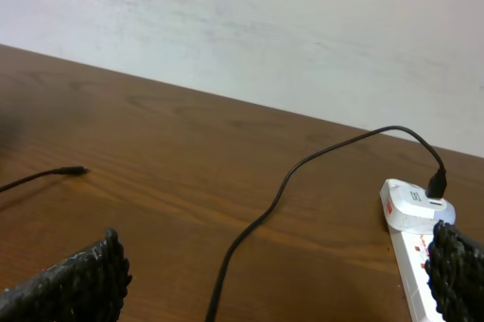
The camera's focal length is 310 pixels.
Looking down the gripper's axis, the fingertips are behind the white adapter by 192 mm.
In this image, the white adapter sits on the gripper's right.
